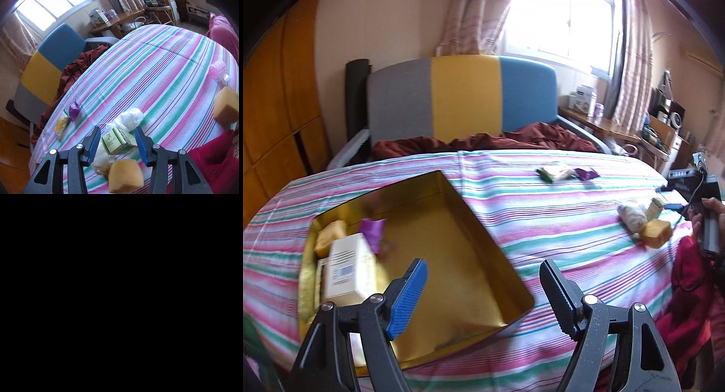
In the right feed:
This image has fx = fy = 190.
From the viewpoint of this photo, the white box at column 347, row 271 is 16.3 cm away.
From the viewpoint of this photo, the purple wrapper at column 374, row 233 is 24.2 cm away.
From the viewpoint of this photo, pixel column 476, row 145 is 52.0 cm away.
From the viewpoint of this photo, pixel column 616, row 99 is 113.5 cm away.
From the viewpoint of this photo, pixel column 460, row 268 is 24.1 cm away.
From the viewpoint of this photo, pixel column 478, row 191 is 37.2 cm away.
